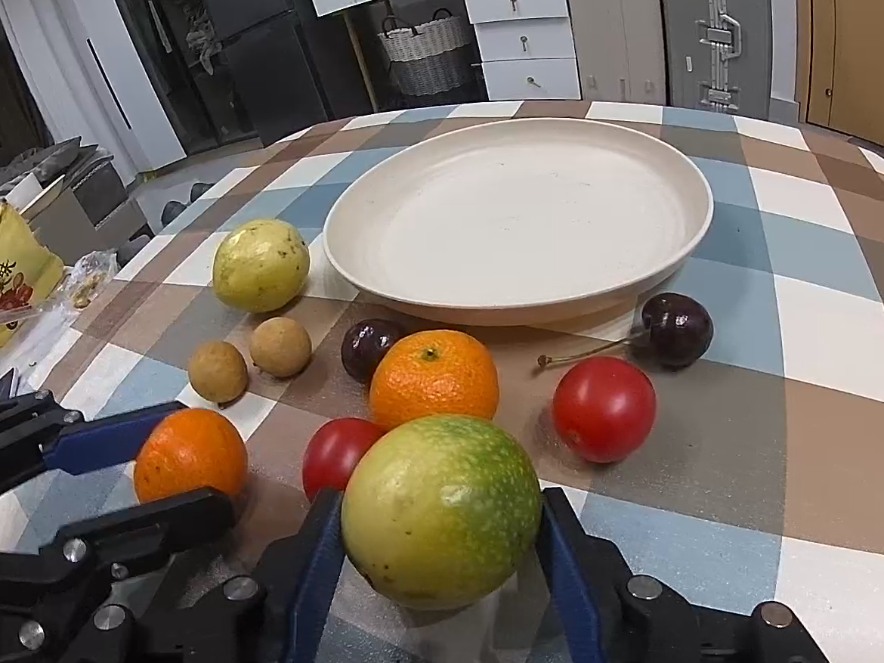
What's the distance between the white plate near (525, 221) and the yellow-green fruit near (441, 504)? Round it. 18 cm
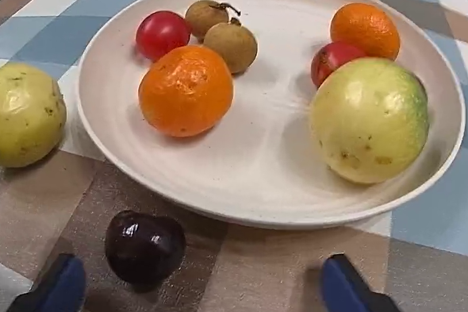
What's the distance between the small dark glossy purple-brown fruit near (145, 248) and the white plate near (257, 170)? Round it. 6 cm
